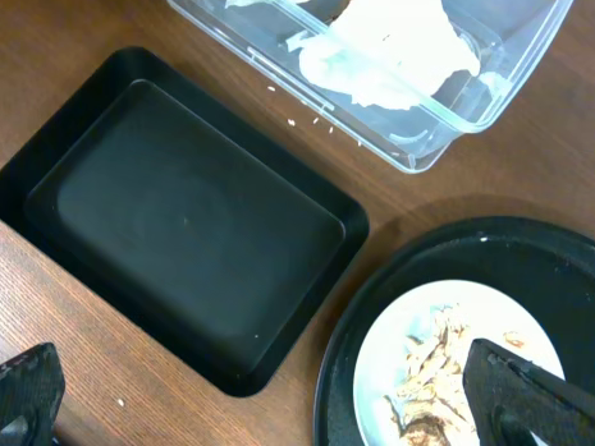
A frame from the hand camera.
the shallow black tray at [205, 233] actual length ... 0.278 m
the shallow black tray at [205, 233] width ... 0.198 m
